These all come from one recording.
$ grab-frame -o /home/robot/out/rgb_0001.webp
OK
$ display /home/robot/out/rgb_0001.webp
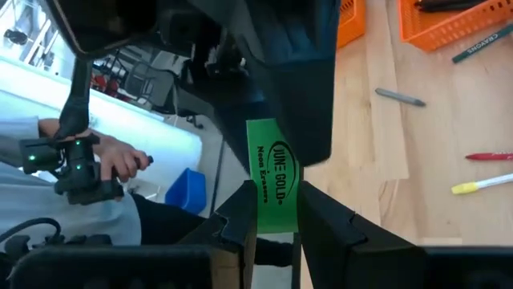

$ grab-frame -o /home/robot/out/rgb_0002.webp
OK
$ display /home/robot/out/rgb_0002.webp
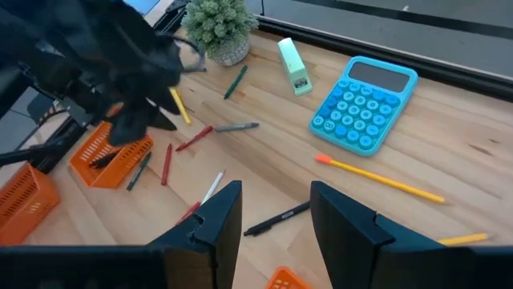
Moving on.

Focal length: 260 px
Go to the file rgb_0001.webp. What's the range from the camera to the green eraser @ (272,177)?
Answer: About 4.1 inches
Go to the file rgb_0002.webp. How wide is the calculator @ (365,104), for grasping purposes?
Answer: About 4.4 inches
